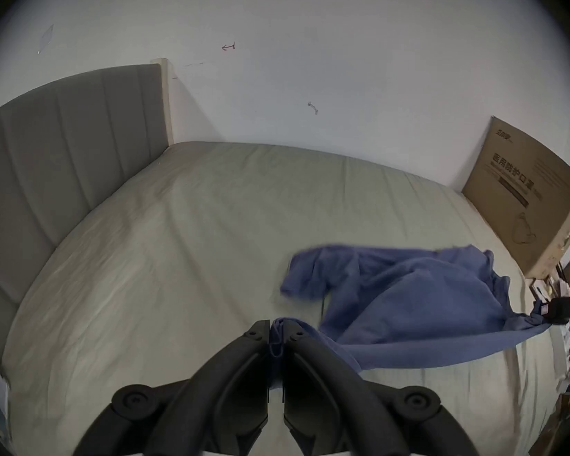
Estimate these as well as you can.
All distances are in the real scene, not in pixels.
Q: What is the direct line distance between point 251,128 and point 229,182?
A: 380mm or so.
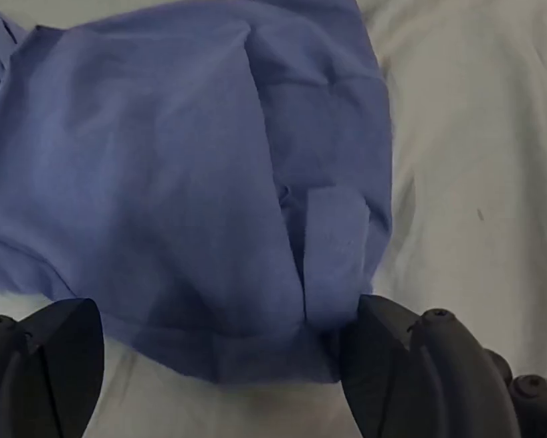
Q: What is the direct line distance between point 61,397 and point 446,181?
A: 179mm or so.
